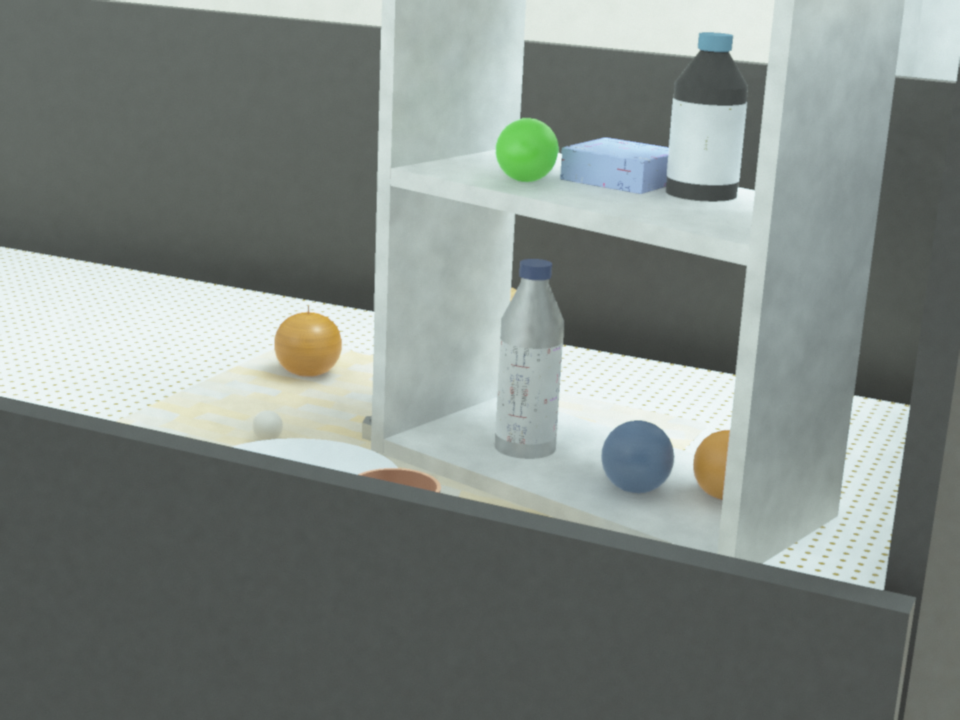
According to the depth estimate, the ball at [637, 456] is 1.35 metres from the camera.
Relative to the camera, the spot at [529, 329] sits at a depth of 1.42 metres.
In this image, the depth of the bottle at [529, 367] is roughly 1.43 metres.
